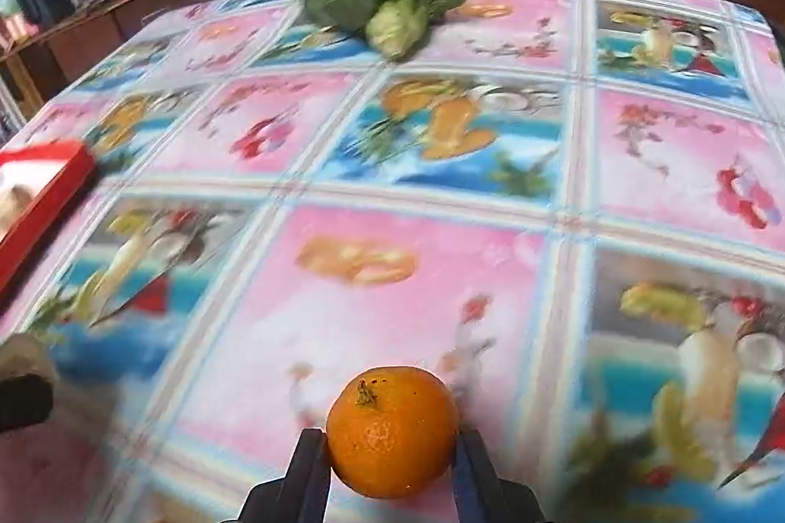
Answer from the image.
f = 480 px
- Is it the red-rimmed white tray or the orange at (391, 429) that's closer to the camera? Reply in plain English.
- Looking at the red-rimmed white tray and the orange at (391, 429), the camera sits closer to the orange.
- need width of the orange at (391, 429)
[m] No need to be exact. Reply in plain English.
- Edge to edge, the orange at (391, 429) spans 0.03 m.
